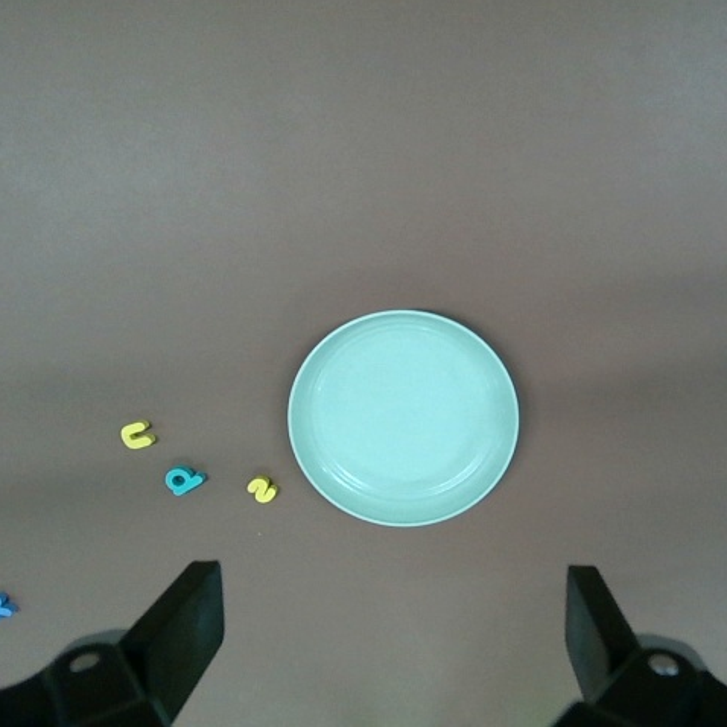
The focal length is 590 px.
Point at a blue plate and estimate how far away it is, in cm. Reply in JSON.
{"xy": [402, 414], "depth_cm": 52.8}
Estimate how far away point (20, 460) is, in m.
0.54
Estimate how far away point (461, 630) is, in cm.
59.5
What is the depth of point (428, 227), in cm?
48.6
